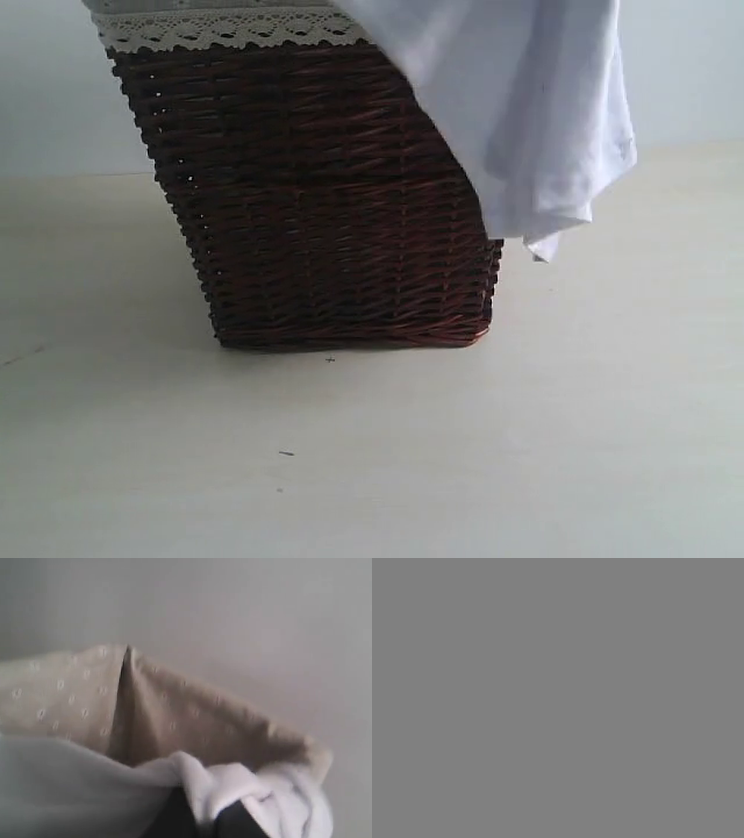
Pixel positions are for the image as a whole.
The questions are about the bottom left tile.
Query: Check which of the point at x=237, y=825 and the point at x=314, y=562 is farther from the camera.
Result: point at x=314, y=562
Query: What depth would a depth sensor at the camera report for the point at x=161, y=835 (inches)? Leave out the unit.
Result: 3.2
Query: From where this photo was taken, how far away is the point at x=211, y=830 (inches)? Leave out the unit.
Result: 3.5
